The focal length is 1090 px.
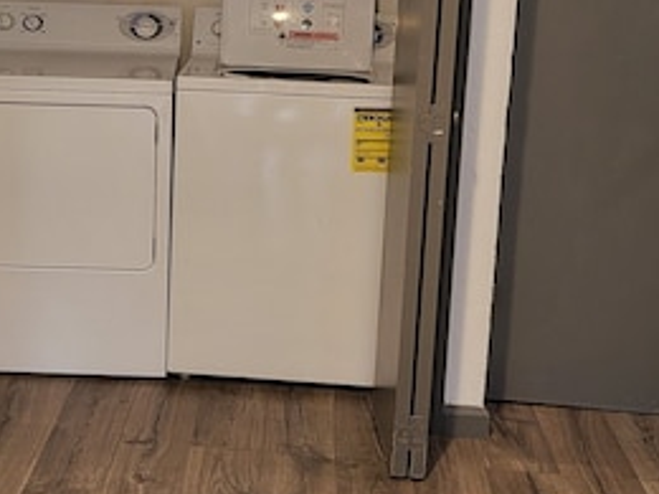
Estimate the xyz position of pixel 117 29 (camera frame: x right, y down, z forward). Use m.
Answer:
(-0.68, -0.70, 3.43)

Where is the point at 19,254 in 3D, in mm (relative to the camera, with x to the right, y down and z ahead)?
(-919, 29, 3177)

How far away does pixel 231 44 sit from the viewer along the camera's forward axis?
328 centimetres

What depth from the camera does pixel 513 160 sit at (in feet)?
10.4

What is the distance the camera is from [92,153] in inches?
122

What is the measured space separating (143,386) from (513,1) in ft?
5.06

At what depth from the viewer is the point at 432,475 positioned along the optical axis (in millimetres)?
2948

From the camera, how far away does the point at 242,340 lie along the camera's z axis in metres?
3.31

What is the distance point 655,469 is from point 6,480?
5.50ft

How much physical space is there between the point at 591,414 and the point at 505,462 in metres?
0.45

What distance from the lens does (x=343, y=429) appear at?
3154mm

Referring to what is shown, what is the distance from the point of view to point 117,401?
3204mm

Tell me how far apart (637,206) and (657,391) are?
554 mm

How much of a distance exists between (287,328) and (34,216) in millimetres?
817

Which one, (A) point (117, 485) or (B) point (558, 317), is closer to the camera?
(A) point (117, 485)

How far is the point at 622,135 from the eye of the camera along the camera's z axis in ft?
10.4

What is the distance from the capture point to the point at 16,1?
3.40 m

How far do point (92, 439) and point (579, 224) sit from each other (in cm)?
149

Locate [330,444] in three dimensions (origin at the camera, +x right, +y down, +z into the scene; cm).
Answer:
(-1, 53, 306)

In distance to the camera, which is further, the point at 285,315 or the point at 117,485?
the point at 285,315
